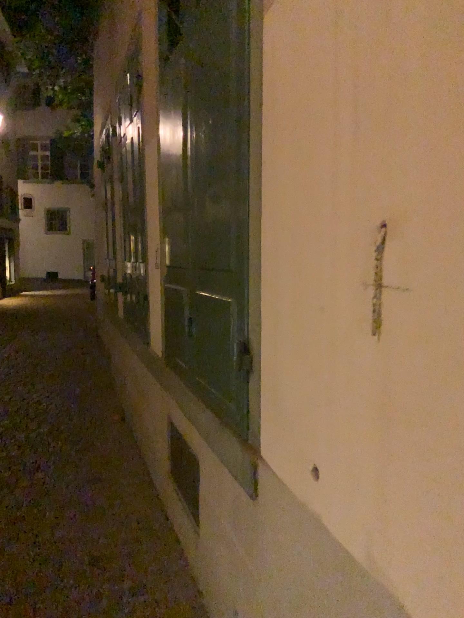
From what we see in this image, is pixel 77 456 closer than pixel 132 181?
Yes

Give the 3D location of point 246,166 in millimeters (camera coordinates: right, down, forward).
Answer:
(50, -441, 1669)

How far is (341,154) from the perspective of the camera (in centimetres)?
107

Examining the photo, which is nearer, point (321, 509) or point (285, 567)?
point (321, 509)

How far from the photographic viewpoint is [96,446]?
3.97 m

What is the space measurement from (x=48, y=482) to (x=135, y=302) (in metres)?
1.68

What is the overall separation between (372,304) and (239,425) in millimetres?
941

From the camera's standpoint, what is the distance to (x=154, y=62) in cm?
296

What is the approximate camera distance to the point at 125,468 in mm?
3570

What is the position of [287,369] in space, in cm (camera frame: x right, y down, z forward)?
(15, 18, 138)

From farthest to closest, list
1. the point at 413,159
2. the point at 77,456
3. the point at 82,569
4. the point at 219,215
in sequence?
the point at 77,456
the point at 82,569
the point at 219,215
the point at 413,159

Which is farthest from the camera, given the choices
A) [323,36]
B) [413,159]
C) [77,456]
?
[77,456]

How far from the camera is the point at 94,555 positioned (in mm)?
2566

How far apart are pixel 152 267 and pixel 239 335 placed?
51.7 inches

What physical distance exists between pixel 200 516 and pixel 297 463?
1.16 metres

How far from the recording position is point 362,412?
1.02 metres

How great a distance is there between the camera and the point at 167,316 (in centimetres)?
291

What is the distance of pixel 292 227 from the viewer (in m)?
1.33

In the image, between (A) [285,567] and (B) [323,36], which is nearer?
(B) [323,36]

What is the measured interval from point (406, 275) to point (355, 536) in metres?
0.56

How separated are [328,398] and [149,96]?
7.69ft

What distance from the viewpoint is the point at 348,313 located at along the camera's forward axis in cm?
106

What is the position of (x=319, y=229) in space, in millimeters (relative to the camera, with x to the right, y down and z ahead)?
(200, -166, 1170)
